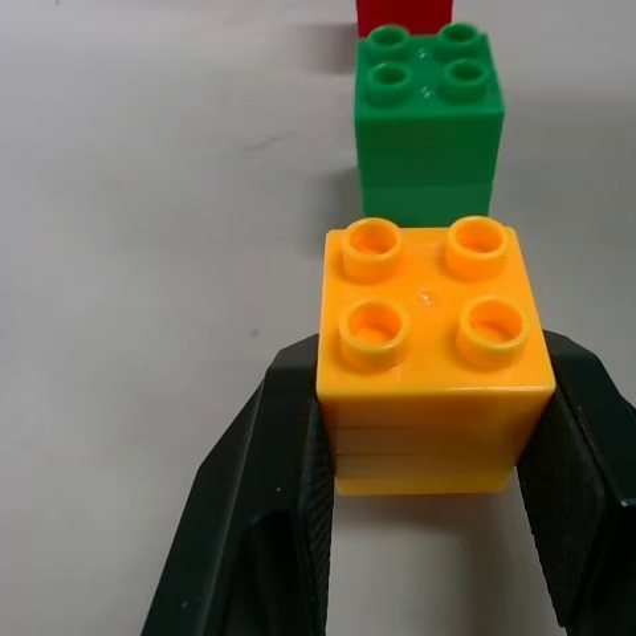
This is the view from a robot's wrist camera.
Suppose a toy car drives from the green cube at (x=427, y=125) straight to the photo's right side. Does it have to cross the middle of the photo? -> No
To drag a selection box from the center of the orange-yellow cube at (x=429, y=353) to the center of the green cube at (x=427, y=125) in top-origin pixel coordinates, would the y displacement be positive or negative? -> Negative
